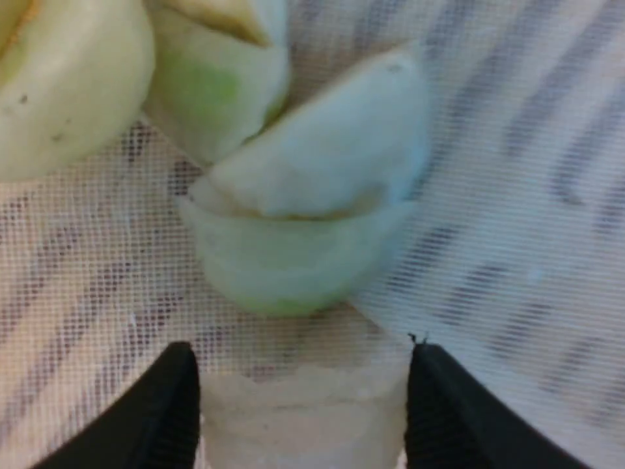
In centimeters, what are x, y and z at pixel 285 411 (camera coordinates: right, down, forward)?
(-0.5, 3.3, 11.0)

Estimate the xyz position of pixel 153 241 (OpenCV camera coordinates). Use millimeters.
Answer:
(-35, 2, 128)

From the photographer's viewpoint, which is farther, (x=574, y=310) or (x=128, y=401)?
(x=574, y=310)

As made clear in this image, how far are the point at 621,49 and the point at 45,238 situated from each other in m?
0.126

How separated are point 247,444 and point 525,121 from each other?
85 mm

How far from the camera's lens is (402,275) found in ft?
0.422

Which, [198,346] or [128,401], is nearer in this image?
[128,401]

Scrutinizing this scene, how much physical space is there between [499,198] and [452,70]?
0.094 feet

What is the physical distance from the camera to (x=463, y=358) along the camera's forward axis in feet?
0.423

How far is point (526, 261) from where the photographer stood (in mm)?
127

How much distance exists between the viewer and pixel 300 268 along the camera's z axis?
11.3 cm

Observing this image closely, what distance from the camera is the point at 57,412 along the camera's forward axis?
0.127 metres

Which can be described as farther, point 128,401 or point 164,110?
point 164,110

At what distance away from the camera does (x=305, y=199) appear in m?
0.111

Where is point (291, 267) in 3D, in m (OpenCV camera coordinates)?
(-0.004, 0.006, 0.113)

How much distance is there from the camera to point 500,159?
124mm

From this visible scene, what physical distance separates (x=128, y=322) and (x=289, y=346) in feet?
0.118

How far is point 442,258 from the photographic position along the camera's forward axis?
0.128 metres

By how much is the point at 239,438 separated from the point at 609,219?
0.087 meters

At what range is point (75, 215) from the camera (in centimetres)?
12.6
